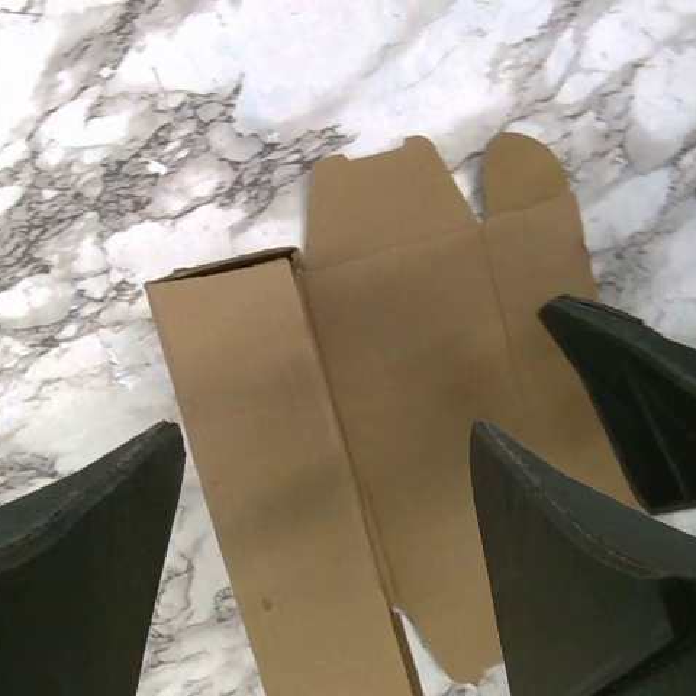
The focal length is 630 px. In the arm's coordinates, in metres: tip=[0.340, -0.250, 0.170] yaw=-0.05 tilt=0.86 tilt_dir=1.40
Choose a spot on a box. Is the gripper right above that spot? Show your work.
Box: at (360, 344)
Going straight down, the gripper lands at: (308, 409)
Offset right in the picture ≈ 0.032 m
Offset up in the picture ≈ 0.021 m
Picture right, in the arm's axes = (cos(yaw), sin(yaw)) = (cos(-0.05), sin(-0.05)) = (0.999, -0.050)
Picture up, in the arm's axes = (-sin(yaw), cos(yaw)) = (0.050, 0.999)
Move = offset right × picture right + offset up × picture up = 0.032 × (0.999, -0.050) + 0.021 × (0.050, 0.999) = (0.033, 0.019) m
Goal = tip + move = (0.340, -0.250) + (0.033, 0.019) = (0.373, -0.231) m
Length of the move = √(0.033² + 0.019²) = 0.038 m
Lined up (within 0.02 m)? 0.038 ≥ 0.02, so no
